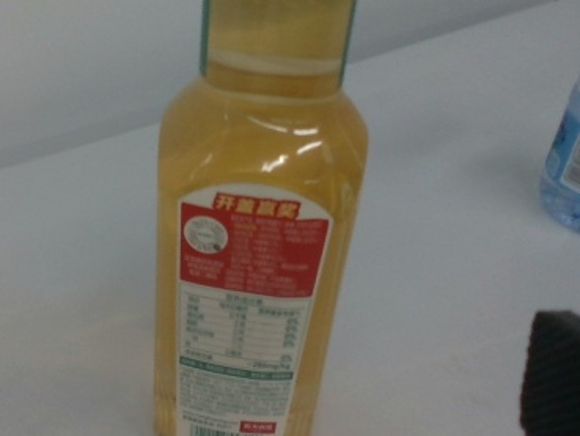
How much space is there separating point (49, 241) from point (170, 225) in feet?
0.580

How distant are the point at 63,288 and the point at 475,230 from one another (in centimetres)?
22.0

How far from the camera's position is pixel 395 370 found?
309mm

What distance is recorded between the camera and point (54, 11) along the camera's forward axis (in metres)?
0.419

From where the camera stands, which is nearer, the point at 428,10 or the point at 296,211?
the point at 296,211

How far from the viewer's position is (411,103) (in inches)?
20.37

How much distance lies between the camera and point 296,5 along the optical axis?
6.89 inches

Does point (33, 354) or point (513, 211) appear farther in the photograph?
point (513, 211)

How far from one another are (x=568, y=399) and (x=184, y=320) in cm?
12.9

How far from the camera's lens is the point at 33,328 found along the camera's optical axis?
0.304 meters

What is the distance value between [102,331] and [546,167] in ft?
0.864

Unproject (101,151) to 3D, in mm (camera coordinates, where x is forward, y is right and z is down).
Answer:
(423, -114, -40)

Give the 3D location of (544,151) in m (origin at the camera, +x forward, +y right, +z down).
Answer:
(0.480, 0.163, -0.043)

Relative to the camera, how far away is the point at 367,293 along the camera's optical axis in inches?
13.64

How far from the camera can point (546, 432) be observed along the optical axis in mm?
118

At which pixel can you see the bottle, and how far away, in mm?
(252, 221), 191 mm

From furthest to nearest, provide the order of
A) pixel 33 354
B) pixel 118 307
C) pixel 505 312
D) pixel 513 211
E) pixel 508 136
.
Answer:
pixel 508 136
pixel 513 211
pixel 505 312
pixel 118 307
pixel 33 354

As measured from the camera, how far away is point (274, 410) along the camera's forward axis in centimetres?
23.6
